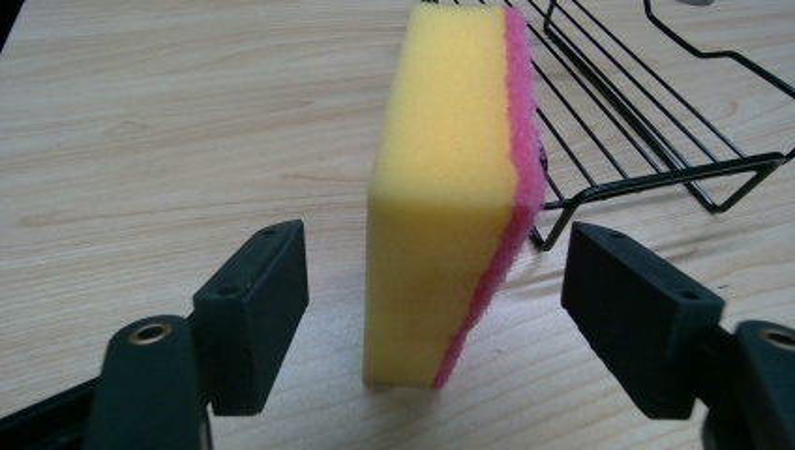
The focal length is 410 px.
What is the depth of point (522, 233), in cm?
8.1
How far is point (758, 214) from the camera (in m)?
0.220
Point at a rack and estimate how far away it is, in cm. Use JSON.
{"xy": [630, 141], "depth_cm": 24.8}
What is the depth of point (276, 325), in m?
0.083
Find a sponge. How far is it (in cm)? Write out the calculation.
Pixel: (456, 182)
Opposite edges: (368, 193), (542, 200)
Size in the image = √((542 - 368)² + (200 - 193)²) = 174 px
True size ≈ 3.3 cm
Distance = focal length × true size / size in the image = 410 × 3.3 / 174 = 7.8 cm
